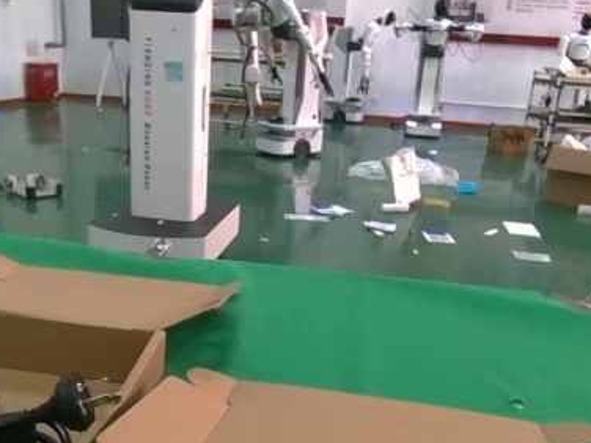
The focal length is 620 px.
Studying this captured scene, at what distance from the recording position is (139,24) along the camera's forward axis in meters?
2.452

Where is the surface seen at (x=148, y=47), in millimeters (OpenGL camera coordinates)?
(-585, 685, -2472)

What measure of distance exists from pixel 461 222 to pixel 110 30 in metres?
4.866

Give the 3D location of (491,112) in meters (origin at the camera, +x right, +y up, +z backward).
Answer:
(2.129, 1.180, -6.971)

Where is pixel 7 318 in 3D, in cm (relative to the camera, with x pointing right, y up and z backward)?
(-23.8, -8.0, -49.0)

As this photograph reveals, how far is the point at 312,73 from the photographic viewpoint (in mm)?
5848

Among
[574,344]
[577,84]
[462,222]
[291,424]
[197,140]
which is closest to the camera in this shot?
[291,424]

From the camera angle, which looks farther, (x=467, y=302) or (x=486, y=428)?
(x=467, y=302)

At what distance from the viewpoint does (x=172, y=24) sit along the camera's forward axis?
2.450 meters

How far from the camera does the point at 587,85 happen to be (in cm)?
621.6

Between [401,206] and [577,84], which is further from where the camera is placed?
[577,84]

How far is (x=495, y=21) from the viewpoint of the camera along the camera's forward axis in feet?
22.272

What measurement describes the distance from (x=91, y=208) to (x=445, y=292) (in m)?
3.513

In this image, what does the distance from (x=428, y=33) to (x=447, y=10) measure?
1.014ft

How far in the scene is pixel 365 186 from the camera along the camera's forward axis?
4948 mm

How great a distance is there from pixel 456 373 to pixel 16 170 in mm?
4761

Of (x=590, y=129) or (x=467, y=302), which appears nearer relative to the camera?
(x=467, y=302)

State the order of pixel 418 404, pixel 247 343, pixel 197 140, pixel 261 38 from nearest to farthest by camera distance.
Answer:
pixel 418 404
pixel 247 343
pixel 197 140
pixel 261 38

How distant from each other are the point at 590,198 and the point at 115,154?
3.930m

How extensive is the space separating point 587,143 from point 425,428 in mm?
4921

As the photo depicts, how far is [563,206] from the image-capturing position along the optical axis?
4783mm

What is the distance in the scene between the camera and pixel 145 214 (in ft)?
8.712

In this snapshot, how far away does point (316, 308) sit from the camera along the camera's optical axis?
670mm
